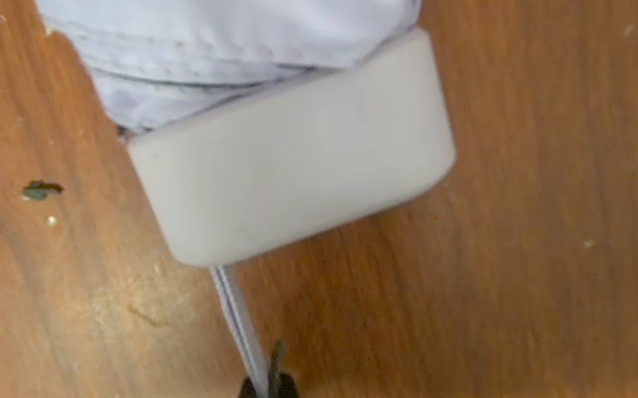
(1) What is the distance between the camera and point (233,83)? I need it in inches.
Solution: It's roughly 2.4 inches from the lens.
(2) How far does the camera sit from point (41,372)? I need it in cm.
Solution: About 10.9 centimeters from the camera.
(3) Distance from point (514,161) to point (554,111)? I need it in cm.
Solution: ~1.2 centimeters
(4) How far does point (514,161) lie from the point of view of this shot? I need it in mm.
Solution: I'd say 95 millimeters.
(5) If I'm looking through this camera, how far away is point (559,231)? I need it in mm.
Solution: 100 millimeters from the camera.
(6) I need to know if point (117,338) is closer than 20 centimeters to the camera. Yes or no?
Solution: yes
